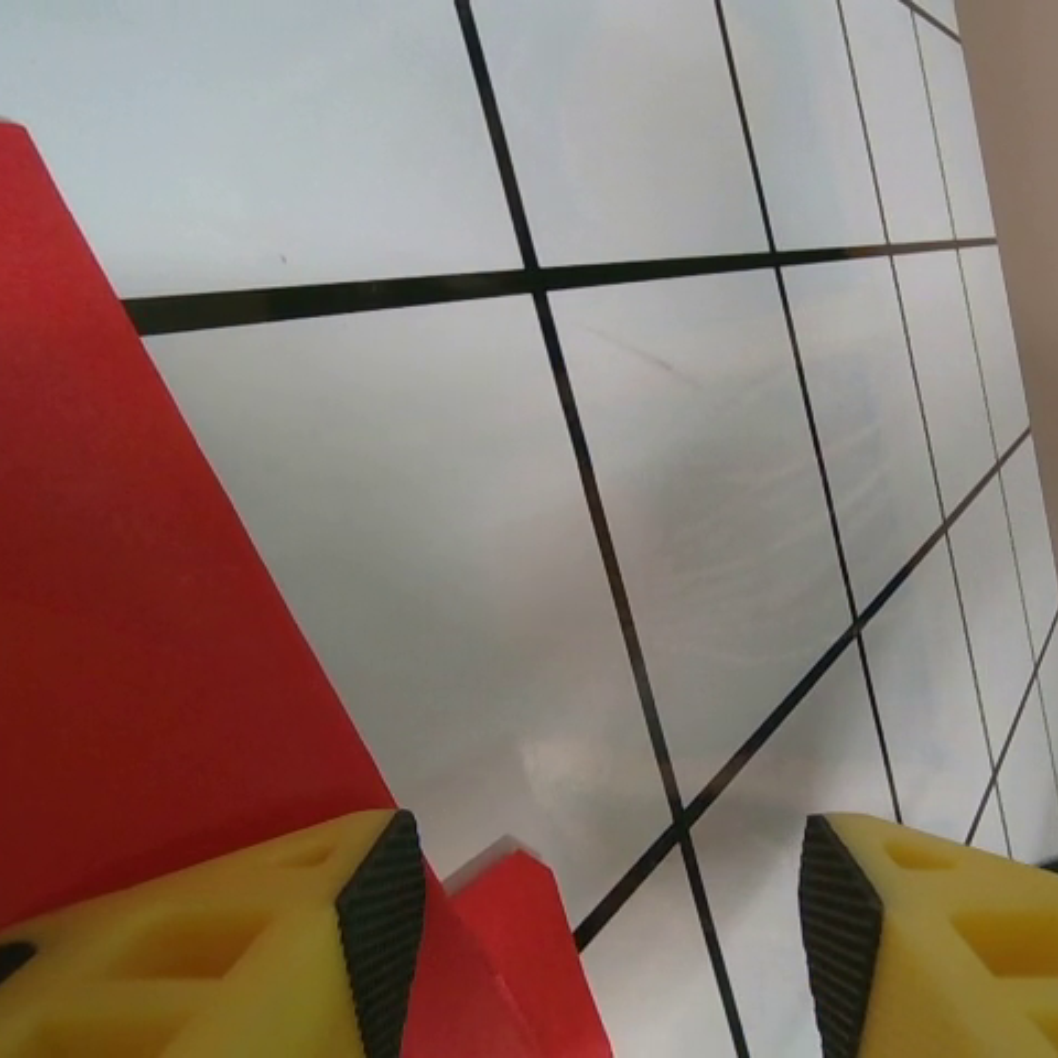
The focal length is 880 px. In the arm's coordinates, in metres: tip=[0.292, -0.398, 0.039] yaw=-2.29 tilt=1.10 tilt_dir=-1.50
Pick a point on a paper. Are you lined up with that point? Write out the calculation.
Paper: pixel (76, 552)
Spot straight below the gripper: (414, 832)
Error right in the picture ≈ -0.046 m
Error up in the picture ≈ 0.029 m
Picture right, in the arm's axes = (cos(yaw), sin(yaw)) = (cos(-2.29), sin(-2.29)) = (-0.659, -0.752)
Picture up, in the arm's axes = (-sin(yaw), cos(yaw)) = (0.752, -0.659)
Move = error right × picture right + error up × picture up = -0.046 × (-0.659, -0.752) + 0.029 × (0.752, -0.659) = (0.052, 0.015) m
Target = tip + move = (0.292, -0.398) + (0.052, 0.015) = (0.344, -0.383) m
Distance to move = √(0.052² + 0.015²) = 0.054 m
Lined up (within 0.02 m)? 0.054 ≥ 0.02, so no
